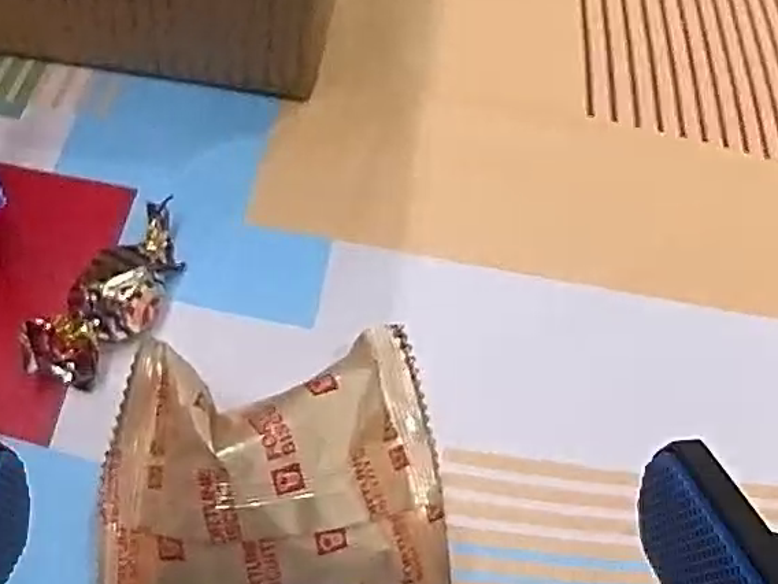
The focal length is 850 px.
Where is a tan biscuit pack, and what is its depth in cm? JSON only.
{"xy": [275, 503], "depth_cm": 17.0}
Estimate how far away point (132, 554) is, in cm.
17.4
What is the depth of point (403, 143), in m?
0.28
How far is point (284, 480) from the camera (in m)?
0.17
